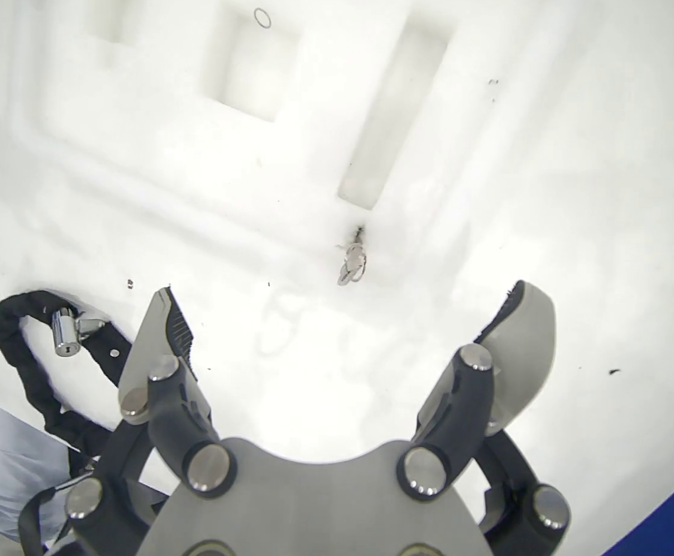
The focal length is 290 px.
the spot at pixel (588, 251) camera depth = 18.2cm
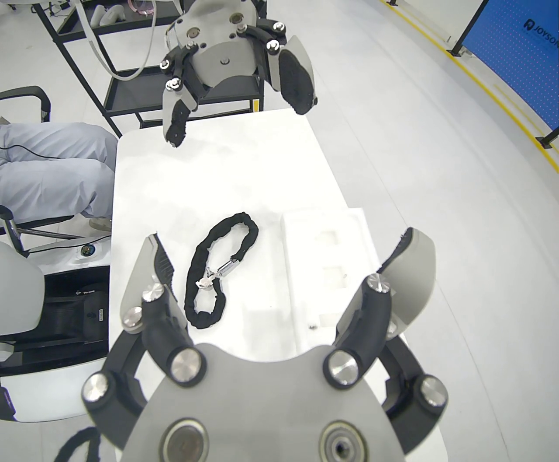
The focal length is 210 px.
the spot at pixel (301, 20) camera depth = 241.6cm
